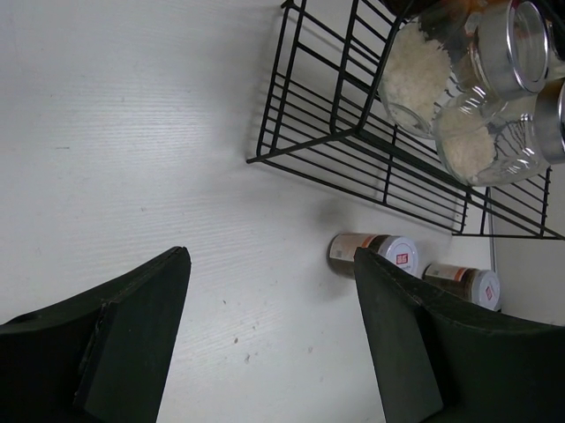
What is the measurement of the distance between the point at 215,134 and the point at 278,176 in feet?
0.290

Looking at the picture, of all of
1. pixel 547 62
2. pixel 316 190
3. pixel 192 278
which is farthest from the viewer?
pixel 316 190

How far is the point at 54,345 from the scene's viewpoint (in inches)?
2.43

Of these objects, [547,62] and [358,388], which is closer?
[547,62]

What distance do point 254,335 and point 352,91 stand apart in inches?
13.46

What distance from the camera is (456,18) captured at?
0.233 meters

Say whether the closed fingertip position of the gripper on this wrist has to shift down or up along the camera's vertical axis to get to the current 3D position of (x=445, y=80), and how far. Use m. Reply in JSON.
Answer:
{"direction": "up", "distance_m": 0.114}

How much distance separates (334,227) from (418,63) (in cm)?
24.6

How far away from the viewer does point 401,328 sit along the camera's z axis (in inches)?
3.63

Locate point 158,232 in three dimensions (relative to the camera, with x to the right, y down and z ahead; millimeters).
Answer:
(-122, 15, 333)

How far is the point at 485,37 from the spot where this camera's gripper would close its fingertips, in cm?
19.5

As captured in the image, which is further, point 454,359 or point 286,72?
point 286,72

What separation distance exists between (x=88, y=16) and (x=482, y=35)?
31.2 cm

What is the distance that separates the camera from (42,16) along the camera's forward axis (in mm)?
280

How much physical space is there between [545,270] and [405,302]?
2.577 feet

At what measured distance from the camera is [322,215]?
44.7 cm

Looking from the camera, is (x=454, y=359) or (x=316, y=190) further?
(x=316, y=190)

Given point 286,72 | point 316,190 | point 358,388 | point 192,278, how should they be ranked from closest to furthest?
point 192,278 → point 286,72 → point 316,190 → point 358,388

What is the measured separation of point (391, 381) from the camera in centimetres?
10.1

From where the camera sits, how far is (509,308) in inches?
28.93

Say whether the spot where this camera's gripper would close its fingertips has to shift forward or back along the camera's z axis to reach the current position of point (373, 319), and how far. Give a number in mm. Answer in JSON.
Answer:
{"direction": "back", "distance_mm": 30}

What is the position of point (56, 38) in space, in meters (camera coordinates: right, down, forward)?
(-0.190, -0.149, 0.285)

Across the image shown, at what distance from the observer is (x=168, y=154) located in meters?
0.338

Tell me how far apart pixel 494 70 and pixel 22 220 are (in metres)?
0.362

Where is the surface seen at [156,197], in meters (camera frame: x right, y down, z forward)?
(-0.123, -0.018, 0.332)

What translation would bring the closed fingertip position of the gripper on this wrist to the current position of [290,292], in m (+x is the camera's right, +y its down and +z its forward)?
(0.013, 0.076, 0.272)

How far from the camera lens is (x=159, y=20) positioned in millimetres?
330
